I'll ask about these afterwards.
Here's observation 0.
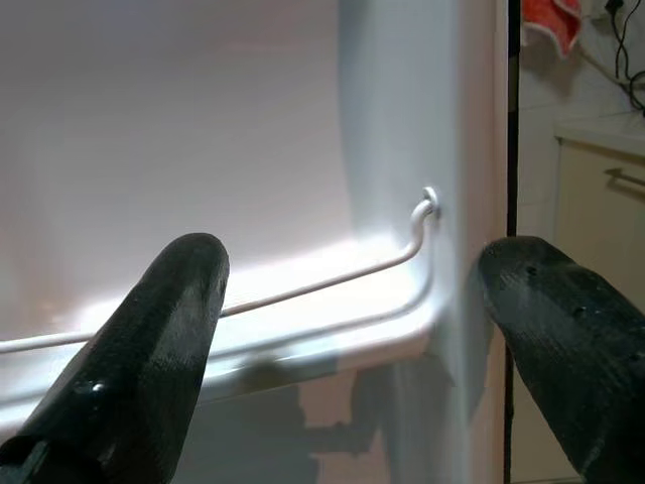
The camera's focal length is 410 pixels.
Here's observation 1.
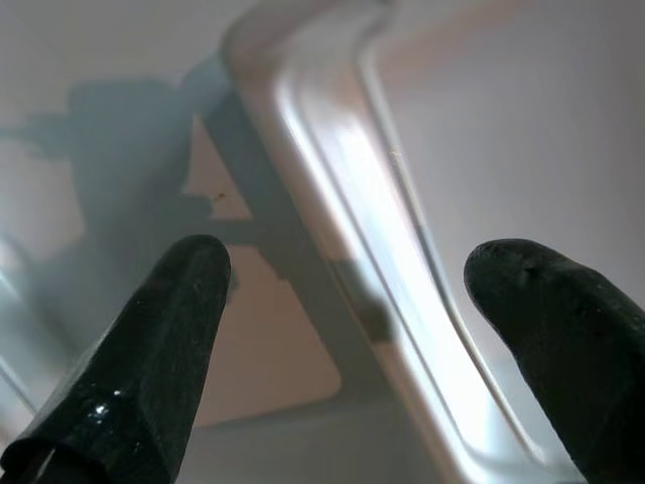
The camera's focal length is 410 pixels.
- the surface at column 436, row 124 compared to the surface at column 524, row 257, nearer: The surface at column 524, row 257
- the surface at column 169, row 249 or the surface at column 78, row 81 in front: The surface at column 169, row 249
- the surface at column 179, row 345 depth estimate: 0.067m
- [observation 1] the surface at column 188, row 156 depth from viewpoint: 0.154m
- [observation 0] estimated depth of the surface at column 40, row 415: 0.053m
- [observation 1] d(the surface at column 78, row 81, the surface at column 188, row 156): 0.050m
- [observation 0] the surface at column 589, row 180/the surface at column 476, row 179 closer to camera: The surface at column 476, row 179
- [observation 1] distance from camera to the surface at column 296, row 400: 0.173m
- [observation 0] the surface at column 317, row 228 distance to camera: 0.172m
